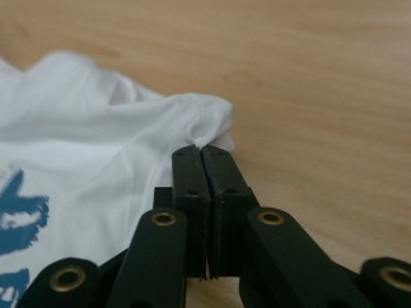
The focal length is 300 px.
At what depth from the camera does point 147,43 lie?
17.5cm

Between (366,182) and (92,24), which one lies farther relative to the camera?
(92,24)

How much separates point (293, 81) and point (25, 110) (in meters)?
0.139

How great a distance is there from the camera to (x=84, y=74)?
5.97 inches

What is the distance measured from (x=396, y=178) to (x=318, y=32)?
0.302 feet

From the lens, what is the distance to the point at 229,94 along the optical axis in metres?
0.155

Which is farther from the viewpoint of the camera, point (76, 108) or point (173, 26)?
point (173, 26)

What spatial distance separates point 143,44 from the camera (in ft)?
0.574

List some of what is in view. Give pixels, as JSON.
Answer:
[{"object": "sleeve", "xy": [205, 121]}]

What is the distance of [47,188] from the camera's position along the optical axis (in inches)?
4.64

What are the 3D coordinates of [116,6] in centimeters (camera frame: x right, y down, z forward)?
(-6.0, -10.0, 19.5)

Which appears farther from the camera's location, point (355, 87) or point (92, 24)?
point (92, 24)

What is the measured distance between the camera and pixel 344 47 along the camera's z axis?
0.557 feet

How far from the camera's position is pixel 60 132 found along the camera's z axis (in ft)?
0.449

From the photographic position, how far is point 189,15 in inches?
7.37

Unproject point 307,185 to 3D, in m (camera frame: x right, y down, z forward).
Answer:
(0.042, 0.013, 0.130)

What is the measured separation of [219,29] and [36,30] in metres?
0.120
